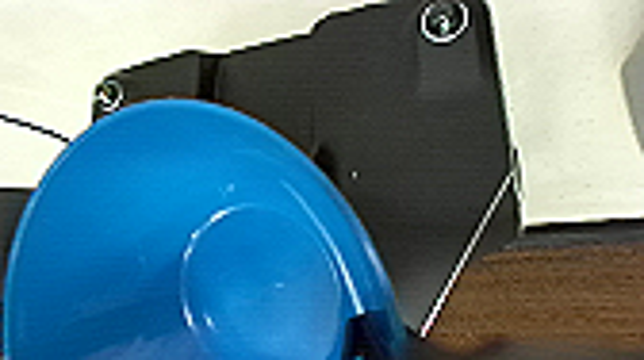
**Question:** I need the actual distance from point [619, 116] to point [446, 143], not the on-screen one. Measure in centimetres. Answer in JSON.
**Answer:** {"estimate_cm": 42.7}

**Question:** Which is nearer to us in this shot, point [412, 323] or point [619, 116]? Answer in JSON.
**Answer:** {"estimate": "point [412, 323]"}

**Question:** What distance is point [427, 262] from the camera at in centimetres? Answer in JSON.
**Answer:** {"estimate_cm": 37.0}

